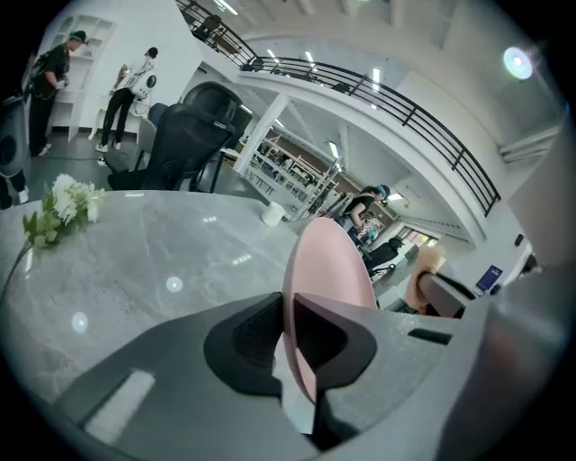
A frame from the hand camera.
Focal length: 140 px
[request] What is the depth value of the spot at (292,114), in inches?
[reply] 150.5 in
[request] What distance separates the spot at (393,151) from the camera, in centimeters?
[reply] 189.1 cm
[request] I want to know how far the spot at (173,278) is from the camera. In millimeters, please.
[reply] 241 mm
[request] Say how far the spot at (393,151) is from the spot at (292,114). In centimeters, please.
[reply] 353.3 cm
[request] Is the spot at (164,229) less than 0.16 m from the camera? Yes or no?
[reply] no
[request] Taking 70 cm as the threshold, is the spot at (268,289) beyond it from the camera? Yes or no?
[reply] no
